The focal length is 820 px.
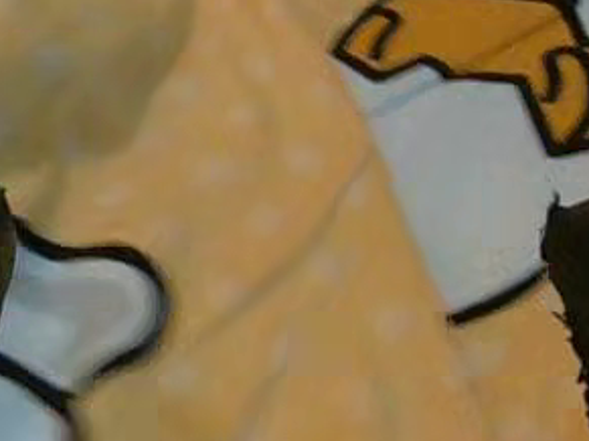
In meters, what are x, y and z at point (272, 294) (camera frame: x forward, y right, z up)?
(0.237, -0.007, -0.021)

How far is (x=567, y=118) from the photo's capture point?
293 millimetres

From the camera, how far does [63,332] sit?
8.55 inches

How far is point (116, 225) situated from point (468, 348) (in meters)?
0.106

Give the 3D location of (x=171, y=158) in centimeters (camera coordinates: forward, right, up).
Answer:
(26.3, -4.0, 2.0)

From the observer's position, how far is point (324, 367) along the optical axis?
0.733 ft

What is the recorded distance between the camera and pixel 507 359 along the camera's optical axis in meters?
0.235

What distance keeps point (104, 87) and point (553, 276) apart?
185 mm

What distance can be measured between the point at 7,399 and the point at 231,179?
3.82 inches

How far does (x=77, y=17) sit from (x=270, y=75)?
71 mm

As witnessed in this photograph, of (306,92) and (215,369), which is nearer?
(215,369)

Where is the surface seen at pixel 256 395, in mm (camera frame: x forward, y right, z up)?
(218, -11, -45)

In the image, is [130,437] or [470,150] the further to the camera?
[470,150]

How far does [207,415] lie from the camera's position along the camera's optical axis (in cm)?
21.3

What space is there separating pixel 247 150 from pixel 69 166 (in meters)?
0.059

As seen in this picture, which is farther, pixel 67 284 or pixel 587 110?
pixel 587 110

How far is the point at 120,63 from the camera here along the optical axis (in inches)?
10.65

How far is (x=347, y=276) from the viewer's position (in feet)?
0.791

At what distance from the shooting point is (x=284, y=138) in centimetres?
27.3

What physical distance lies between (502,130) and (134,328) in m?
0.145

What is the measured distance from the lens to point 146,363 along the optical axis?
0.720 feet
